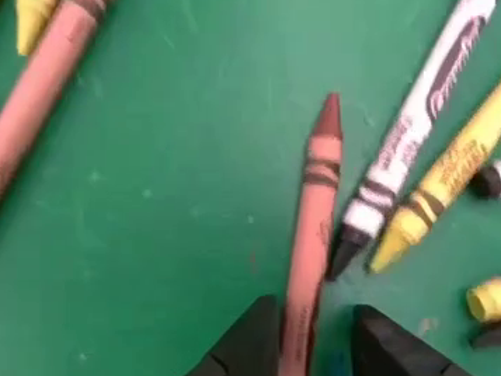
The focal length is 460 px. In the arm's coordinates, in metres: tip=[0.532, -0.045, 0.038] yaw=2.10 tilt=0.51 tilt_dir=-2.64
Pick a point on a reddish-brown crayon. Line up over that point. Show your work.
Reddish-brown crayon: pixel (303, 260)
Going straight down, the gripper lands at: (317, 323)
Gap right in the image ≈ -0.003 m
Gap up in the image ≈ 0.015 m
Image right, in the arm's axes = (cos(yaw), sin(yaw)) = (cos(2.10), sin(2.10)) = (-0.505, 0.863)
Image up, in the arm's axes = (-sin(yaw), cos(yaw)) = (-0.863, -0.505)
Move = gap right × image right + gap up × image up = -0.003 × (-0.505, 0.863) + 0.015 × (-0.863, -0.505) = (-0.011, -0.010) m
New position = tip + move = (0.532, -0.045) + (-0.011, -0.010) = (0.521, -0.055) m
Distance to move = √((-0.011)² + (-0.010)²) = 0.015 m
Lined up already (within 0.02 m)? 0.015 < 0.02, so yes
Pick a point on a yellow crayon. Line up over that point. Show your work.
Yellow crayon: pixel (491, 126)
Going straight down, the gripper lands at: (317, 323)
Gap right in the image ≈ 0.042 m
Gap up in the image ≈ 0.047 m
Image right, in the arm's axes = (cos(yaw), sin(yaw)) = (cos(2.10), sin(2.10)) = (-0.505, 0.863)
Image up, in the arm's axes = (-sin(yaw), cos(yaw)) = (-0.863, -0.505)
Move = gap right × image right + gap up × image up = 0.042 × (-0.505, 0.863) + 0.047 × (-0.863, -0.505) = (-0.062, 0.013) m
New position = tip + move = (0.532, -0.045) + (-0.062, 0.013) = (0.470, -0.032) m
Distance to move = √((-0.062)² + 0.013²) = 0.063 m
Lined up already (within 0.02 m)? 0.063 ≥ 0.02, so no
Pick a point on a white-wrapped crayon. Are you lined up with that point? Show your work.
White-wrapped crayon: pixel (407, 133)
Going straight down, the gripper lands at: (317, 323)
Gap right in the image ≈ 0.022 m
Gap up in the image ≈ 0.045 m
Image right, in the arm's axes = (cos(yaw), sin(yaw)) = (cos(2.10), sin(2.10)) = (-0.505, 0.863)
Image up, in the arm's axes = (-sin(yaw), cos(yaw)) = (-0.863, -0.505)
Move = gap right × image right + gap up × image up = 0.022 × (-0.505, 0.863) + 0.045 × (-0.863, -0.505) = (-0.050, -0.004) m
New position = tip + move = (0.532, -0.045) + (-0.050, -0.004) = (0.482, -0.049) m
Distance to move = √((-0.050)² + (-0.004)²) = 0.050 m
Lined up (within 0.02 m)? 0.050 ≥ 0.02, so no
